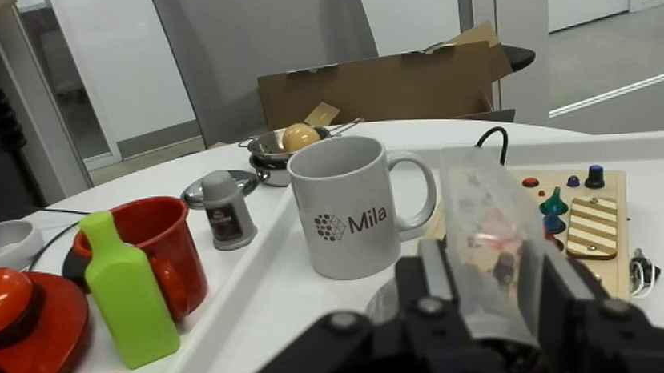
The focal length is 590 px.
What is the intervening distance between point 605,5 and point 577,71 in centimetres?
65.8

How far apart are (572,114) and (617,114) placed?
0.949 ft

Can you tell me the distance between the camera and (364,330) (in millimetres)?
116

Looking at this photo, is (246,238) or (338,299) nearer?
(338,299)

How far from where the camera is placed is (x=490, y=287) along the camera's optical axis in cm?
15.0

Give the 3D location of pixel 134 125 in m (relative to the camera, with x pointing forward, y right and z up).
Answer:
(2.328, -0.750, 0.232)

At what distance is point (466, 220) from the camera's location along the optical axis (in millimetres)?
164

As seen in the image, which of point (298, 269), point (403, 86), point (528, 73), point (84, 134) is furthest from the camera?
point (84, 134)

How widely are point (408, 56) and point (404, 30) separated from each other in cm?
71.9

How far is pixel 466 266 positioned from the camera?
0.153 meters

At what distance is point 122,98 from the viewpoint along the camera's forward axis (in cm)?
225.3

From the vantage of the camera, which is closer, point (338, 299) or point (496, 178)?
point (496, 178)

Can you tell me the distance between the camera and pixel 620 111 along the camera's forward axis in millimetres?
2138

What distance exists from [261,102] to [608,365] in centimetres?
107.4

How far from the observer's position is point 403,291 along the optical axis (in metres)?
0.142

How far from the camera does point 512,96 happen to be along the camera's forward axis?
69.85 inches

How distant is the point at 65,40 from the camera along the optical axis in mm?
2124

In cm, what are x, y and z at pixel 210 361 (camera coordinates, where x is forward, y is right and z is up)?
(42.2, -8.6, -12.5)

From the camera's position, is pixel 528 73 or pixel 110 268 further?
pixel 528 73

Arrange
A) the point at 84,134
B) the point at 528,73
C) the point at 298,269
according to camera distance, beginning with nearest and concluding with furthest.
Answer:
1. the point at 298,269
2. the point at 528,73
3. the point at 84,134

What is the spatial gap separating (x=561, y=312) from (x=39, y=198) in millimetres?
1368

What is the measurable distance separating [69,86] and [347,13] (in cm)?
134.8

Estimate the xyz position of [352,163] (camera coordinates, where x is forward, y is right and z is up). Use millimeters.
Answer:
(520, 18, 20)
